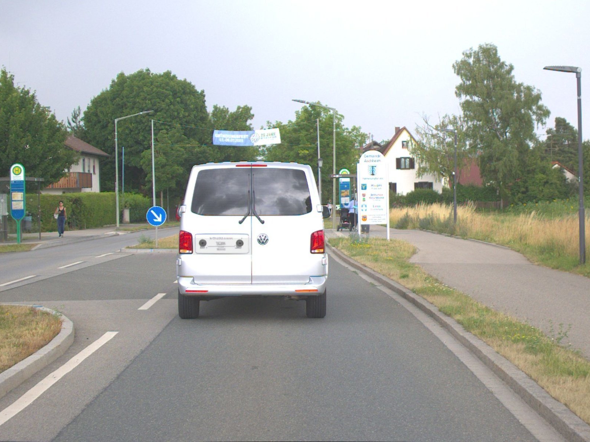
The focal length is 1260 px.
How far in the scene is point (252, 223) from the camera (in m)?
14.8

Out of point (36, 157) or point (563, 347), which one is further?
point (36, 157)

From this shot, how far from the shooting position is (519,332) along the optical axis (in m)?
13.1

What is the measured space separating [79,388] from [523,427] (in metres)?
3.71

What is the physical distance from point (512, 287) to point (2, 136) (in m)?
35.1

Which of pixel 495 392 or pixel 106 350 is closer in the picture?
pixel 495 392

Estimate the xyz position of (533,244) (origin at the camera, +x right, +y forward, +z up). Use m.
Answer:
(6.72, 35.55, -0.66)

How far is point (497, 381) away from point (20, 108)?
149ft

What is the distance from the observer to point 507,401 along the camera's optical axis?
375 inches

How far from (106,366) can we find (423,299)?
7.58 m

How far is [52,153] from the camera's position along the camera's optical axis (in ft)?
175

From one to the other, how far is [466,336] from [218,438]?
595 cm

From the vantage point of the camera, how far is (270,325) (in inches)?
602

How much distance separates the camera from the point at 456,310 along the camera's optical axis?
15373 mm

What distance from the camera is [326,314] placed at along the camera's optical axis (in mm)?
15328

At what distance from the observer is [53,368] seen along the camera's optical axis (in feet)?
37.0

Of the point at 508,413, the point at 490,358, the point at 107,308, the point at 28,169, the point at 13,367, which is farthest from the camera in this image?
the point at 28,169

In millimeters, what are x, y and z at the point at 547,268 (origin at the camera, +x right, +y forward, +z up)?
(5394, 26975, -1001)

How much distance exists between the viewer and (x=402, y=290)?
68.8 feet

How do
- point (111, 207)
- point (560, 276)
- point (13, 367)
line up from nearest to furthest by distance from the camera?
point (13, 367), point (560, 276), point (111, 207)

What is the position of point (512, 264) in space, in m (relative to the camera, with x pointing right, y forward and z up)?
(4.93, 28.68, -0.98)

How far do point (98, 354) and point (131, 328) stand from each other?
2.46 m

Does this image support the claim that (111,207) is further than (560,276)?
Yes
